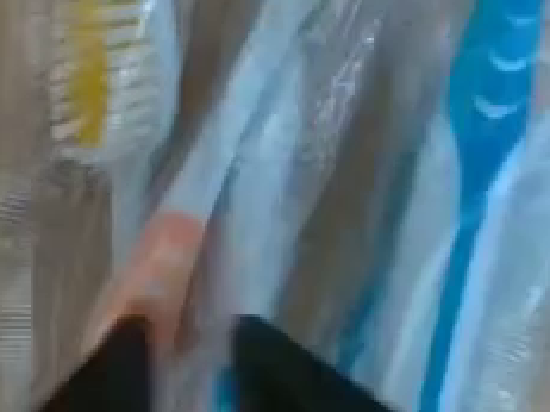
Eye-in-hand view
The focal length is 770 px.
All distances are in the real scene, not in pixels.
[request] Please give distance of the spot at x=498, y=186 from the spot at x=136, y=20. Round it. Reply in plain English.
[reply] Looks like 6 cm.
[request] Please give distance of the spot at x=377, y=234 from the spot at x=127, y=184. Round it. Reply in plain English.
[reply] Looks like 4 cm.
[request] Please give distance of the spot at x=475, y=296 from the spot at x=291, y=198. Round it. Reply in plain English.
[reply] Looks like 3 cm.
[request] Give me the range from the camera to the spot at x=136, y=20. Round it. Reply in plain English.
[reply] It's roughly 10 cm from the lens.
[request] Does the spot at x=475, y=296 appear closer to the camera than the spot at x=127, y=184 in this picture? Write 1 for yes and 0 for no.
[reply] 0
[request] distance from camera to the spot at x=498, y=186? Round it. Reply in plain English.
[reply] About 12 cm.
